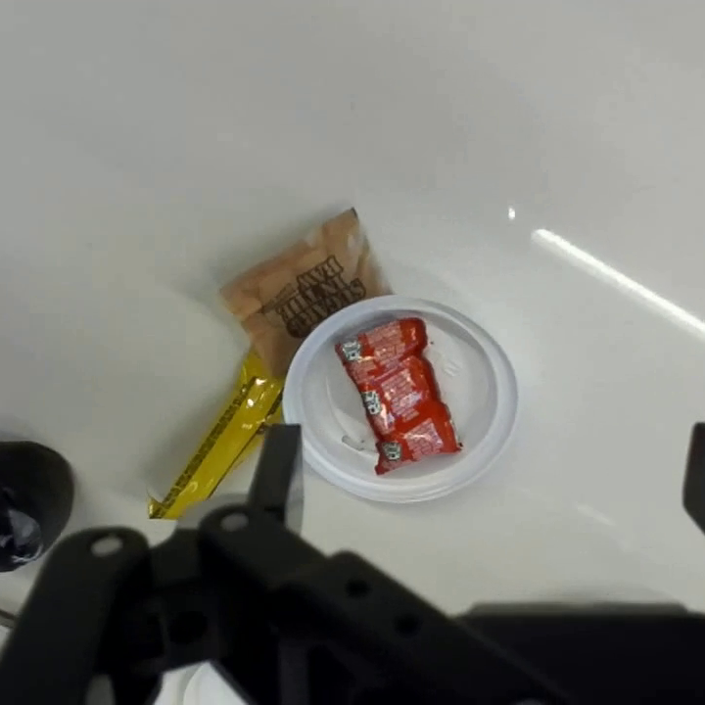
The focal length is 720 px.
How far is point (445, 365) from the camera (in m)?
0.29
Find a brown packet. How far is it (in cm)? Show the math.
Location: (321, 275)
Opposite edges: (248, 334), (373, 254)
Span in the image = √((373 - 248)² + (334 - 254)²) = 148 px
True span ≈ 5.8 cm
Depth = focal length × true span / span in the image = 720 × 5.8 / 148 = 28.2 cm
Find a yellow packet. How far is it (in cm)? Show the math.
Location: (252, 412)
Opposite edges: (174, 518), (270, 376)
Span in the image = √((270 - 174)² + (518 - 376)²) = 171 px
True span ≈ 7.4 cm
Depth = focal length × true span / span in the image = 720 × 7.4 / 171 = 31.2 cm
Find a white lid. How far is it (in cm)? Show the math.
Location: (469, 360)
Opposite edges: (288, 376), (513, 424)
Span in the image = √((513 - 288)² + (424 - 376)²) = 230 px
True span ≈ 9.6 cm
Depth = focal length × true span / span in the image = 720 × 9.6 / 230 = 30.1 cm
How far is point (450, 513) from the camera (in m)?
0.32
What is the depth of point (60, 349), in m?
0.31
